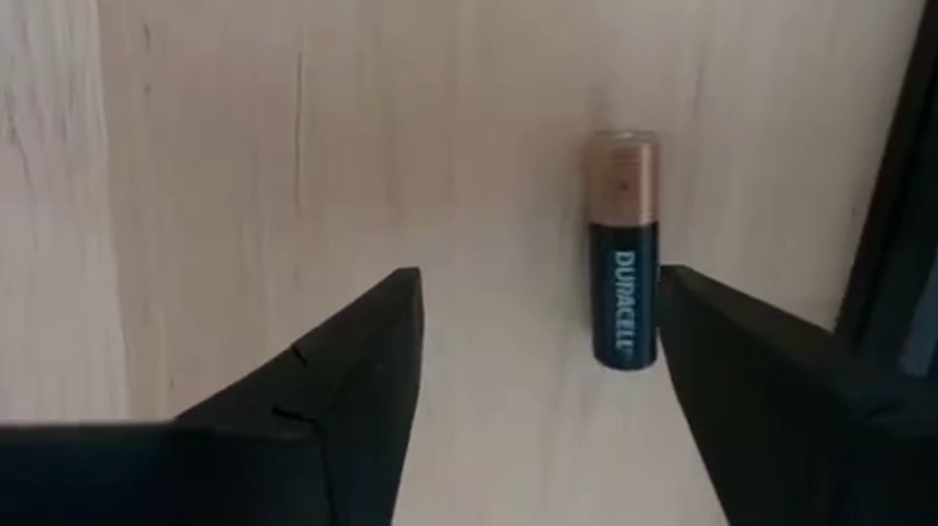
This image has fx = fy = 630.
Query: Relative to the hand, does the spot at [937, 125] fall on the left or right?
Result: right
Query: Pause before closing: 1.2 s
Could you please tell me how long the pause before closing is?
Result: 1.2 seconds
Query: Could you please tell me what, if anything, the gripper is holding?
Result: The jaws are open with a battery right beside the right-hand one, but it isn't clamped between them.
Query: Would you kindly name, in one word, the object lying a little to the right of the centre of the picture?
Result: Battery
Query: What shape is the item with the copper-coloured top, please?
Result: It is a slim cylinder.
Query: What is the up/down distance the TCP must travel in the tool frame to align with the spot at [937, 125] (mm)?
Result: up by 24
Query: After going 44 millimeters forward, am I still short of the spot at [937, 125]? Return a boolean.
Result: False
